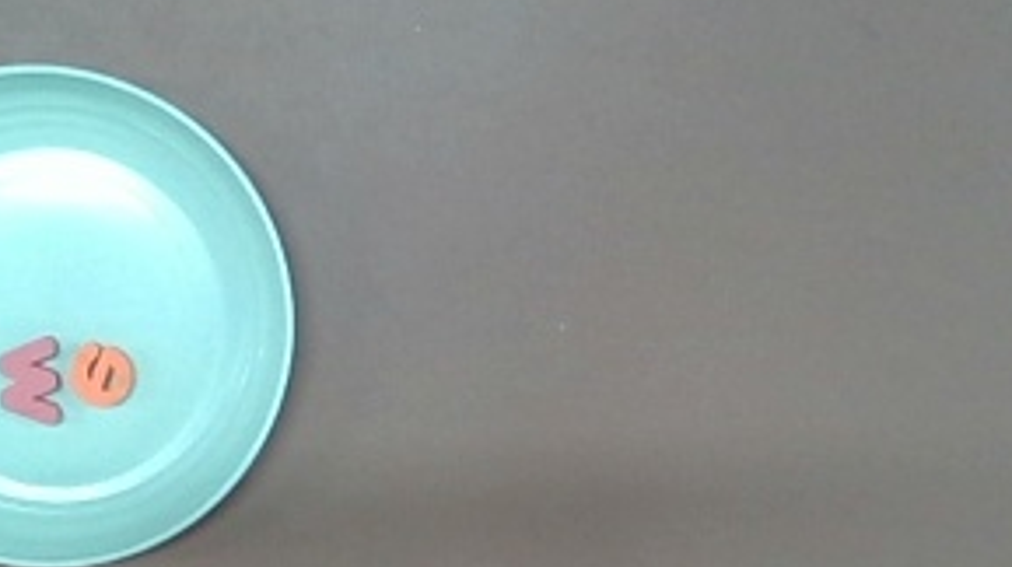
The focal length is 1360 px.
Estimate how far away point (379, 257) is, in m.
0.553
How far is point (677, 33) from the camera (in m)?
0.538
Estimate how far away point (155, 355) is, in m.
0.555
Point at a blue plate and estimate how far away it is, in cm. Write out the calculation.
Location: (36, 267)
Endpoints: (42, 68), (42, 565)
Size in the image = 565 - 68 = 497 px
Real size: about 19.8 cm
Distance = focal length * real size / size in the image = 1360 * 19.8 / 497 = 54.2 cm
